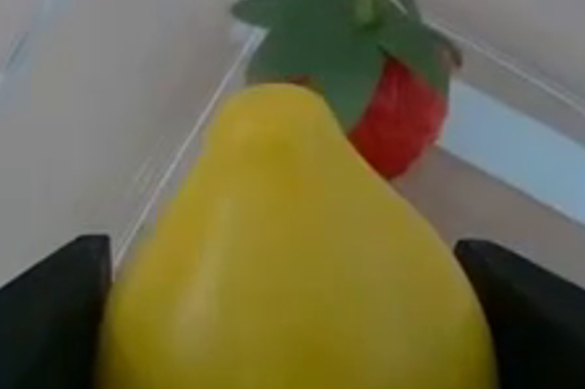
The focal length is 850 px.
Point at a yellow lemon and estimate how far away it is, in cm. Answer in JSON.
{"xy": [293, 319], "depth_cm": 8.0}
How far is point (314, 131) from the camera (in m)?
0.087
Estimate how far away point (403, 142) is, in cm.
14.1
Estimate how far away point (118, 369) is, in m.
0.085
